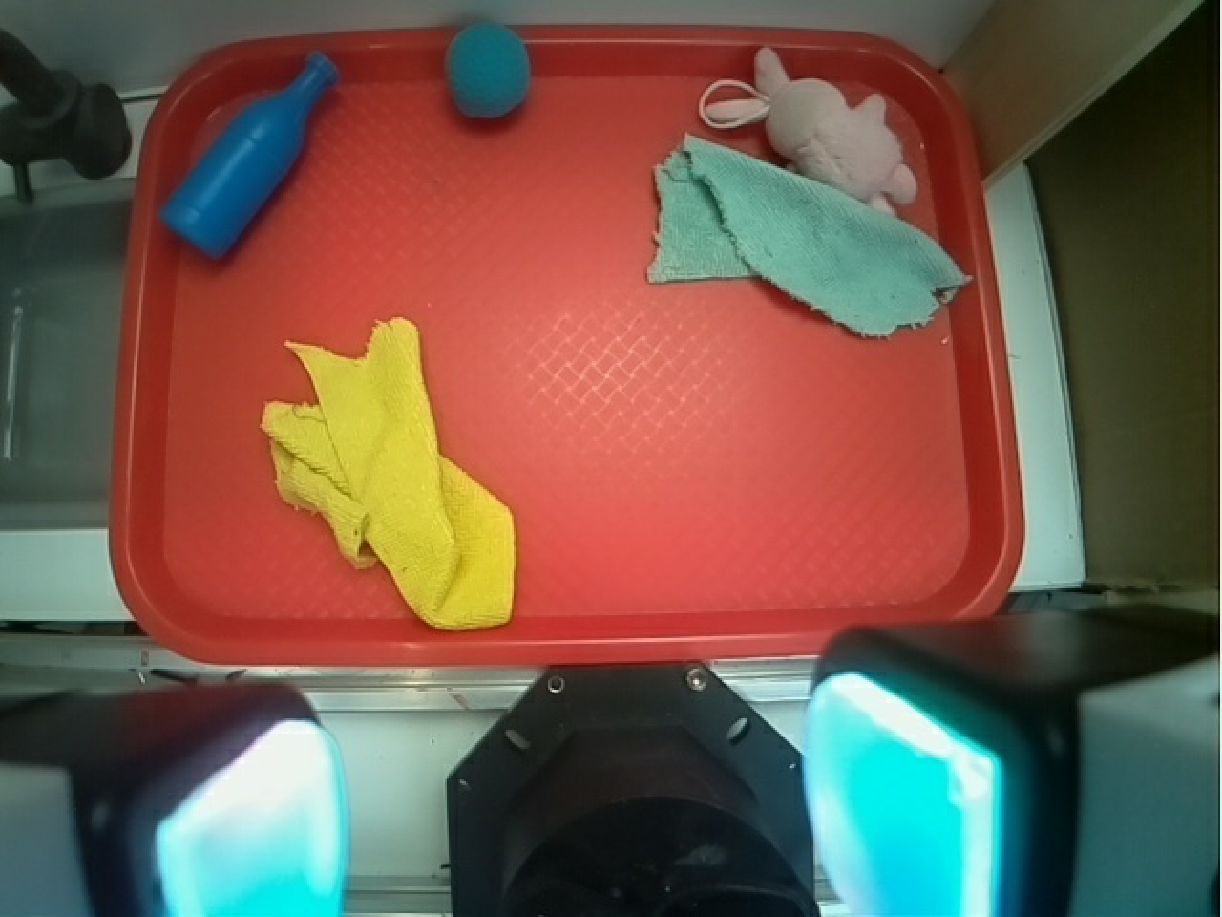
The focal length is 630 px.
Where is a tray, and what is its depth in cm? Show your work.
Pixel: (573, 640)
Edges: (123, 352), (1002, 338)
Apparent size = sqrt((1002 - 123)^2 + (352 - 338)^2) = 879 px
True size: about 42.3 cm
Distance from the camera = focal length * true size / apparent size = 630 * 42.3 / 879 = 30.3 cm
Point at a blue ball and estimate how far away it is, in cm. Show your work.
Pixel: (487, 67)
Edges: (445, 70), (529, 70)
Apparent size = 529 - 445 = 84 px
True size: about 4.1 cm
Distance from the camera = focal length * true size / apparent size = 630 * 4.1 / 84 = 30.8 cm
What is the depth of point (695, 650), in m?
0.283
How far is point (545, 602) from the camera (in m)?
0.295
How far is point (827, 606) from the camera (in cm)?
30.1
